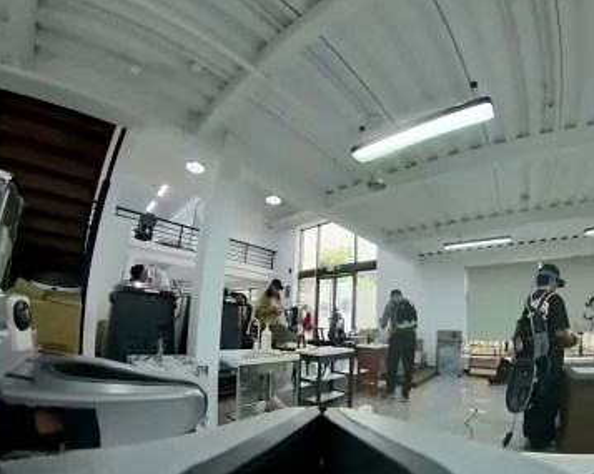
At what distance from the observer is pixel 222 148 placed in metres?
2.461

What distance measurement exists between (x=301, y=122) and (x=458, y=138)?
1506 millimetres

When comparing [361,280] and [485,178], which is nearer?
[485,178]

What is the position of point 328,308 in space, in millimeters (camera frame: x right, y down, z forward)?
(615, 1404, 4777)

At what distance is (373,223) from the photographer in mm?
4313

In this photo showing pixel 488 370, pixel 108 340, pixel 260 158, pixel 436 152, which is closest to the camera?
pixel 108 340

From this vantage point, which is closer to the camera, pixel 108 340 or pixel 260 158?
pixel 108 340

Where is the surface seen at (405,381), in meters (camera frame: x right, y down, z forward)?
(1.499, 1.986, 2.909)

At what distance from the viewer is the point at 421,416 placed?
2192 millimetres

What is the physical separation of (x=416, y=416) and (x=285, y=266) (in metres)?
3.782

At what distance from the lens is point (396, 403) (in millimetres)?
2724

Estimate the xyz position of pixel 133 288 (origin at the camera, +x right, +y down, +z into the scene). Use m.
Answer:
(-1.369, 0.382, 1.906)

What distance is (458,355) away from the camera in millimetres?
4210

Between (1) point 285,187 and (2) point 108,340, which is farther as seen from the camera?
(1) point 285,187

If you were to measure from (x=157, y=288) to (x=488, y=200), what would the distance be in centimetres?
418.2

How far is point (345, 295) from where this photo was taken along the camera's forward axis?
4762 millimetres

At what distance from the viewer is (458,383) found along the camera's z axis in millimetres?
3457

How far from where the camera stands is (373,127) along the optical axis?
7.391ft

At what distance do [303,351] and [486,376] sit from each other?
4.106 metres

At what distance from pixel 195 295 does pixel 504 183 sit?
3720 mm

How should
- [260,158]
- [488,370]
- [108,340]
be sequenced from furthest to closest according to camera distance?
[488,370] → [260,158] → [108,340]

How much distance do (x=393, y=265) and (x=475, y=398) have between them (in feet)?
9.863

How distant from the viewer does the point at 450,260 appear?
4722mm
